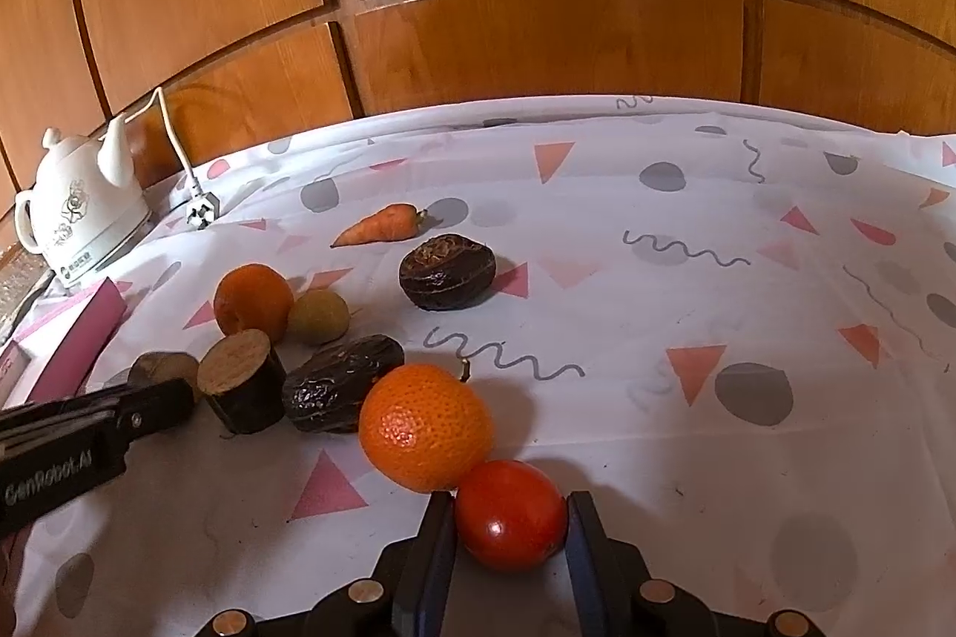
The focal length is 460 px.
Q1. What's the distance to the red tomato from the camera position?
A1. ~0.106 metres

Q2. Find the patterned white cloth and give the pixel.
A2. (741, 311)

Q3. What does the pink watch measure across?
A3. This image doesn't seem to have a pink watch in it.

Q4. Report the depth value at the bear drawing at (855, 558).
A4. The camera can't see the bear drawing from here.

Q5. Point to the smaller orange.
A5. (423, 426)

